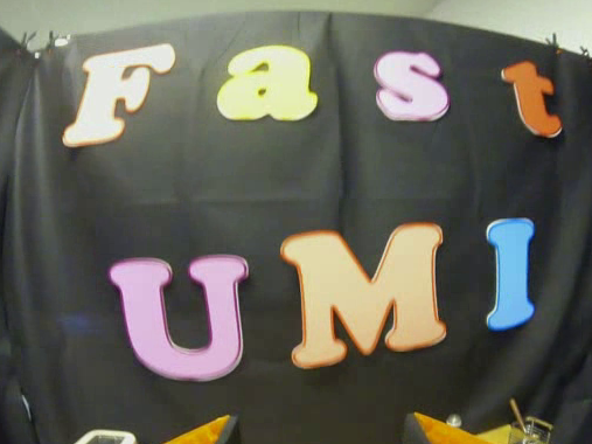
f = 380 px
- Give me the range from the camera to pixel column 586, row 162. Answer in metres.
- 0.860 metres
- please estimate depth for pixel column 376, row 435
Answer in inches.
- 28.2 inches
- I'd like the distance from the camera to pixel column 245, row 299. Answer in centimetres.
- 73.7 centimetres
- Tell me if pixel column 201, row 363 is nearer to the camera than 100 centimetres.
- yes
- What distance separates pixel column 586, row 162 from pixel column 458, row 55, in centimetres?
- 53.2 centimetres
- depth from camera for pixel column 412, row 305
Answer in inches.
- 29.6 inches
